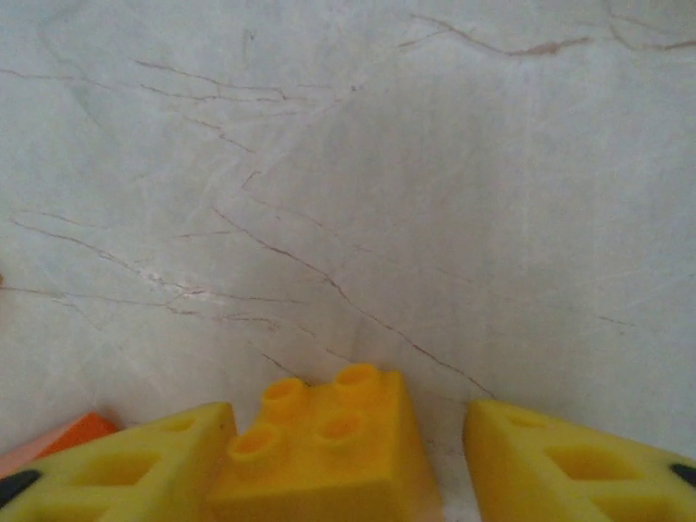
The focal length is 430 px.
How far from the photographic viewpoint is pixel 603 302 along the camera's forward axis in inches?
3.16

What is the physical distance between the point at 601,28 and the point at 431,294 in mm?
53

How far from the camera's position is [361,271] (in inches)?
3.42

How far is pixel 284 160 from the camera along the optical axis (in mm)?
83

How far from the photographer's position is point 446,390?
9.1cm

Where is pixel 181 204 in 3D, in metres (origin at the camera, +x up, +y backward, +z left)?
(0.012, -0.090, 0.034)

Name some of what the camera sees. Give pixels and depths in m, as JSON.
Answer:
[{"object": "yellow brick", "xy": [326, 457], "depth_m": 0.070}]

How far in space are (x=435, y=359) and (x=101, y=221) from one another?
79 millimetres

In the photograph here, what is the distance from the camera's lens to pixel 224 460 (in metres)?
0.08

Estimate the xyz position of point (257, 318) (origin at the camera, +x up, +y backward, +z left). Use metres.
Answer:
(-0.012, -0.094, 0.019)

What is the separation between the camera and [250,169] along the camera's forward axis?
8.5cm

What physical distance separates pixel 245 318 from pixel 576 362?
0.07 m

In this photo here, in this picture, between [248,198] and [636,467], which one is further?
[248,198]

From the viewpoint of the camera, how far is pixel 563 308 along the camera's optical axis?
8.2 centimetres

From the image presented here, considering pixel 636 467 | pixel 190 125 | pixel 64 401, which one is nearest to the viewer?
pixel 636 467

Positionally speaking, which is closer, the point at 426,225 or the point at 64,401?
the point at 426,225

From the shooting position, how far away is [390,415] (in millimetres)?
77
